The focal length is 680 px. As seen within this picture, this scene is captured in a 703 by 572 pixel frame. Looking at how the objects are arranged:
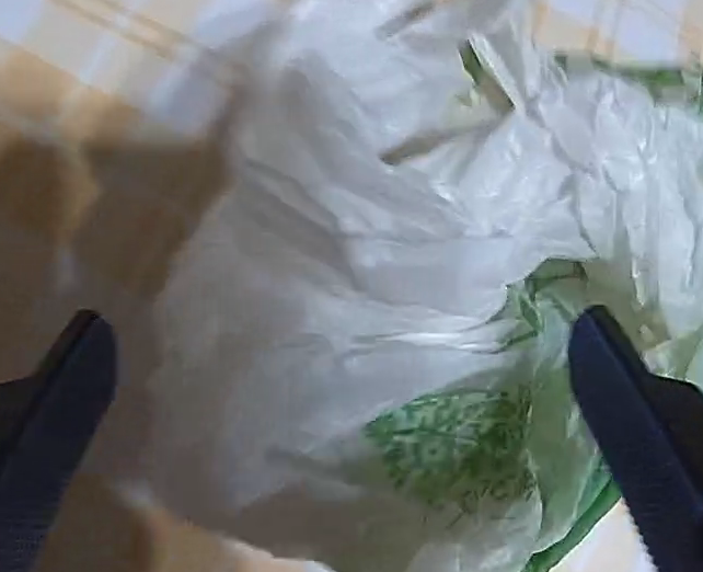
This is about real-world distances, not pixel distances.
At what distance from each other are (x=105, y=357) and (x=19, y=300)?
93 millimetres

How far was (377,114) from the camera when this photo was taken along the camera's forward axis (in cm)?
10.5

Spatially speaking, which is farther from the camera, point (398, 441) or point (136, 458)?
point (136, 458)

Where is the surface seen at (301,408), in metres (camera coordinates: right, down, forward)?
(-0.008, 0.020, 0.109)

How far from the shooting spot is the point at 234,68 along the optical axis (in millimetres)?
201

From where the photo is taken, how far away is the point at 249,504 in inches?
4.53

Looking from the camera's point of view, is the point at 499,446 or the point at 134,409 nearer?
the point at 499,446

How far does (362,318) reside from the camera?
0.109 metres

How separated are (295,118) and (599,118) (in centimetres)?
5.7

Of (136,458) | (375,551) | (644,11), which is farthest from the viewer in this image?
(644,11)

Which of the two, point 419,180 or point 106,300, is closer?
point 419,180

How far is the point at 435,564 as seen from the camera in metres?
0.125

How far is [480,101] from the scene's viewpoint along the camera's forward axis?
0.113 m

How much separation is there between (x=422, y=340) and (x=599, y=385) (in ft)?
0.100

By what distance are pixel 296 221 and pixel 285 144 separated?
12 millimetres

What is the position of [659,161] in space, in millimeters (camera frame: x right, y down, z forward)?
(61, -22, 122)

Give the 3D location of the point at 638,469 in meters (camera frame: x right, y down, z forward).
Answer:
(0.039, 0.027, 0.086)

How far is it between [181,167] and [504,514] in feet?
0.436

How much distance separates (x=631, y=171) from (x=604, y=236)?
0.013m

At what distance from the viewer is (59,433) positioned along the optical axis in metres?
0.091

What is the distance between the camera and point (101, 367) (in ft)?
0.349

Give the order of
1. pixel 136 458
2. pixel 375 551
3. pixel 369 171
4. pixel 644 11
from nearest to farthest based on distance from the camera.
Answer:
pixel 369 171, pixel 375 551, pixel 136 458, pixel 644 11

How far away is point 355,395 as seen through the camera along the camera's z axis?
11.0cm
